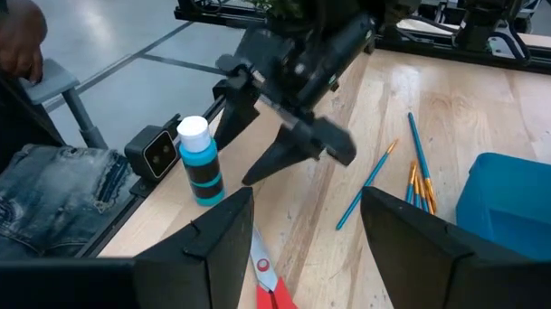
With respect to the fingers, the red scissors is located on the left.
In the gripper's forward direction, the gap from the tips to the red scissors measures four inches.
